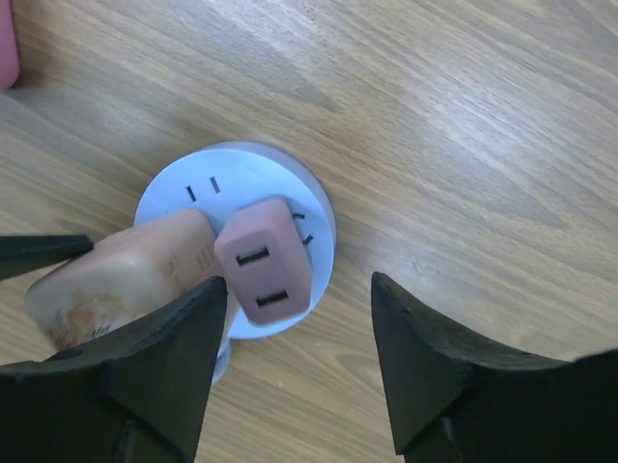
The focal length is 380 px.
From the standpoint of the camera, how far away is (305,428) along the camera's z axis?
0.265 metres

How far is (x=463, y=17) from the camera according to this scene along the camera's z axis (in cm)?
16.6

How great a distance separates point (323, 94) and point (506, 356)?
0.148 metres

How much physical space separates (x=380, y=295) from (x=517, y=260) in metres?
0.116

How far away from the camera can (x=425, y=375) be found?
80 millimetres

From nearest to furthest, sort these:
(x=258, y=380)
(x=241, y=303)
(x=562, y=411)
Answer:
(x=562, y=411) → (x=241, y=303) → (x=258, y=380)

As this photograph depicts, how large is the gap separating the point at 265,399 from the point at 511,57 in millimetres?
244

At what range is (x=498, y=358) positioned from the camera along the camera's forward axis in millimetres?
69

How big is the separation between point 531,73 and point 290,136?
0.378 feet

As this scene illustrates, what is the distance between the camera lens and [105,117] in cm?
19.9

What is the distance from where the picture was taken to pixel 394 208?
0.201 m

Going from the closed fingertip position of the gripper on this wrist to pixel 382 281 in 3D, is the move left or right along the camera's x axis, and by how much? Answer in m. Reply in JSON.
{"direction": "right", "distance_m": 0.030}

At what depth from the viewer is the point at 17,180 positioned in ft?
0.713

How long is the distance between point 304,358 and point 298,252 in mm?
110

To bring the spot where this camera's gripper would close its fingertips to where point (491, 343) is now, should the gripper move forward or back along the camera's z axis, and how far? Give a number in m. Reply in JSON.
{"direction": "back", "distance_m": 0.068}

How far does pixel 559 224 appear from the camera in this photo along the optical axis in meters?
0.195

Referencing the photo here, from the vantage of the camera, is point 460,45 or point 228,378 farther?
point 228,378

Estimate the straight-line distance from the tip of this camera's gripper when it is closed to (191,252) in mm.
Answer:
44

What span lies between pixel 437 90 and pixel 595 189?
9.4 cm

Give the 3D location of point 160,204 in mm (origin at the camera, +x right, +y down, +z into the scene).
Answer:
(-72, -14, 182)

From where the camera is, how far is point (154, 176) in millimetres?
208

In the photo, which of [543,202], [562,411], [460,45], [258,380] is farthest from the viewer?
[258,380]

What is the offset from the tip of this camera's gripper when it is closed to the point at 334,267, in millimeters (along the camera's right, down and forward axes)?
(19, 0, 68)

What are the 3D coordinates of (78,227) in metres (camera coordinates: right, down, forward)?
(-0.138, -0.004, 0.225)

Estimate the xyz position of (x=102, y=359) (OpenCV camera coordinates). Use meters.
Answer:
(-0.039, 0.023, 0.071)

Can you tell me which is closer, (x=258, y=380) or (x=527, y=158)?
(x=527, y=158)
